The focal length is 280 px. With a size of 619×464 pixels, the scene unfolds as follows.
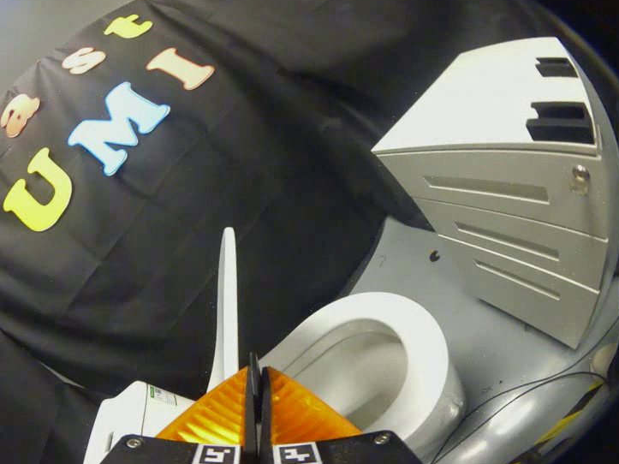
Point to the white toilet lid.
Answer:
(229, 309)

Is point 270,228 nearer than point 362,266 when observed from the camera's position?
Yes

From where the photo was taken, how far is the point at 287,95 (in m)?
1.032

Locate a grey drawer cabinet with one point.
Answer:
(512, 215)

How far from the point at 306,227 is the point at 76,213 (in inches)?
35.88

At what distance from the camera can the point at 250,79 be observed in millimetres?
994

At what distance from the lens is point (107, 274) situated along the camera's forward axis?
811 millimetres

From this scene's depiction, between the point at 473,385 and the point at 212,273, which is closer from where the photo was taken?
the point at 473,385

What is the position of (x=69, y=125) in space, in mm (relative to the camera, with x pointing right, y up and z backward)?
(-898, 520, -721)

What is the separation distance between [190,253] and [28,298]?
0.734m

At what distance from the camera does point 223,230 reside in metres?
1.001

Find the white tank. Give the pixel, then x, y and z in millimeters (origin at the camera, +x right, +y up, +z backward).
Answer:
(131, 420), at (-298, -386, -310)

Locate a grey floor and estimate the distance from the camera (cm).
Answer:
(469,335), 68.3 cm

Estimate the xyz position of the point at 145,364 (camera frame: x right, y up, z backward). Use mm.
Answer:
(-634, -608, -861)

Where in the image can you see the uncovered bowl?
(358, 369)

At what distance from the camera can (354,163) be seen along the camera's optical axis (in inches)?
47.65

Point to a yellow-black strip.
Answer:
[545,438]

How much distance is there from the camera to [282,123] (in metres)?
1.100

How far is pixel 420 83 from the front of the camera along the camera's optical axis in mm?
685

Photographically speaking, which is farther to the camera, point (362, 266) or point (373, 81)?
point (362, 266)

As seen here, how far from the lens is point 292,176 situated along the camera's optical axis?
1.122 meters

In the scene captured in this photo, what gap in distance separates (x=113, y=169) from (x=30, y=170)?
401 millimetres

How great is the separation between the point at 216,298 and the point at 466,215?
0.902m
